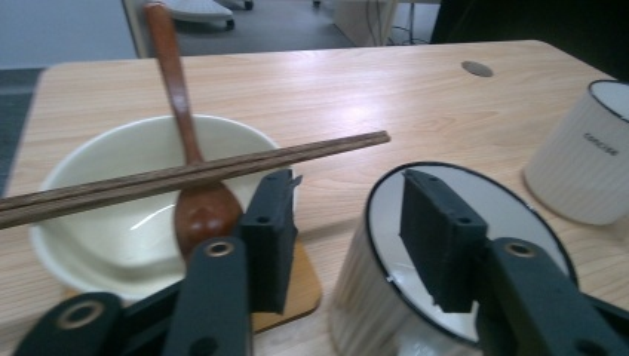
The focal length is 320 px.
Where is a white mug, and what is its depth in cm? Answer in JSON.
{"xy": [577, 166], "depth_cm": 25.4}
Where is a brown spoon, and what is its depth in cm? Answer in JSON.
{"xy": [208, 211], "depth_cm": 18.3}
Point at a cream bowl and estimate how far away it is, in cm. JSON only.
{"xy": [106, 248], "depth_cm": 17.7}
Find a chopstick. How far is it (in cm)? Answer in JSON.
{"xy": [36, 206], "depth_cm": 13.2}
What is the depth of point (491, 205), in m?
0.140
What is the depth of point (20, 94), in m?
1.221
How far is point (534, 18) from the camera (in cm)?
133.8
